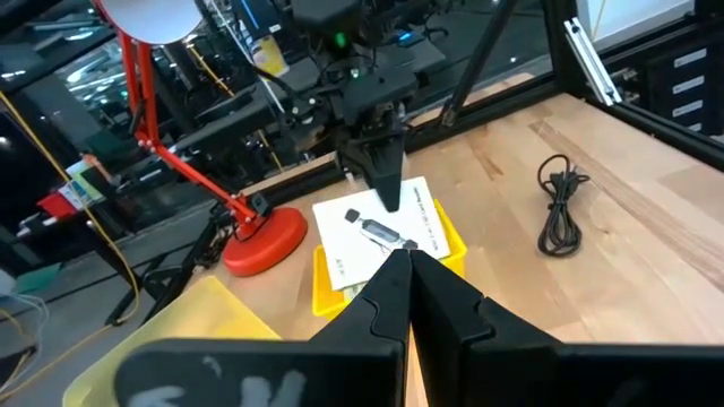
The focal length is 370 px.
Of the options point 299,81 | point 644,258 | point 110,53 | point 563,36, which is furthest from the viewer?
point 110,53

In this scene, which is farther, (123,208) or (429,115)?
(123,208)

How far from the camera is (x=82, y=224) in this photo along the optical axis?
7.940ft

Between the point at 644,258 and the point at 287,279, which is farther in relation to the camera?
the point at 287,279

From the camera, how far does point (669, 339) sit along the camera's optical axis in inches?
9.89

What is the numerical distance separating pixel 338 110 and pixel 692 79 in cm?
63.3

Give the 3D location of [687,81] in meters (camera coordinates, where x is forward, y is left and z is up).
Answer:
(0.603, -0.535, 0.210)

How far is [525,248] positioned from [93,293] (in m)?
3.864

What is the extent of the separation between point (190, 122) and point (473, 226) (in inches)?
38.06

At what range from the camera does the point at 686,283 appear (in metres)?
0.279

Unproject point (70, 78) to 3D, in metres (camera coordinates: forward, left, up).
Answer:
(3.043, 2.474, 1.088)

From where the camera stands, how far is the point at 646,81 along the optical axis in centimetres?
60.8

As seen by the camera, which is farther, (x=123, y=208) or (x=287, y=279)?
(x=123, y=208)

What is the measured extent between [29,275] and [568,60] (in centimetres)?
499.4

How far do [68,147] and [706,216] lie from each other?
4168 mm

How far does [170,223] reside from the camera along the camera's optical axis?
3.722 meters

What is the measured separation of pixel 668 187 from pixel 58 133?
13.599 feet

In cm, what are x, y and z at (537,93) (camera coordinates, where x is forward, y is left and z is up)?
(63.7, -30.2, 20.1)

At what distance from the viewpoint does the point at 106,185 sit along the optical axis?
2.117 meters

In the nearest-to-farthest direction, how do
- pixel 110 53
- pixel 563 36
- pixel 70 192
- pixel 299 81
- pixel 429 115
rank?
pixel 563 36, pixel 429 115, pixel 299 81, pixel 70 192, pixel 110 53

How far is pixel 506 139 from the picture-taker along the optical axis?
58.2 centimetres

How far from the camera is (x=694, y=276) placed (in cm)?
28.0

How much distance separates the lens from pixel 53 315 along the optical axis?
3.116m
